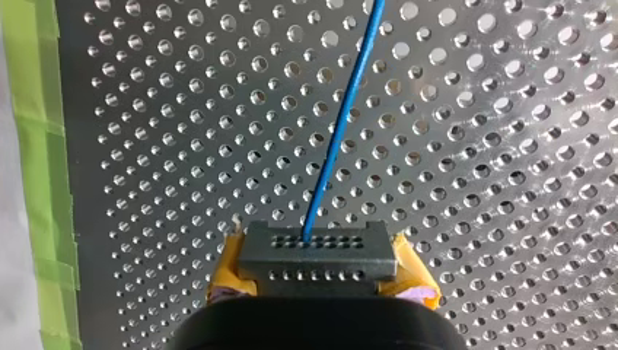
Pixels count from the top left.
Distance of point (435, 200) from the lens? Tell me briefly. It's roughly 28 cm from the lens.
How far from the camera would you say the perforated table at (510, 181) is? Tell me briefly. 26 cm from the camera.
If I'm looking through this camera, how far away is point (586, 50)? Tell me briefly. It's roughly 22 cm from the lens.
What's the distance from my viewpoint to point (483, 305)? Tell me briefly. It's about 30 cm away.
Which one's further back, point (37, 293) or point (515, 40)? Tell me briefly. Point (37, 293) is further away.
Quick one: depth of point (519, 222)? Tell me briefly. The depth is 27 cm.
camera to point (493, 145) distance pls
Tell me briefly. 25 cm.
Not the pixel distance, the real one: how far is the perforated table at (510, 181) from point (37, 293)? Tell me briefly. My estimate is 40 cm.
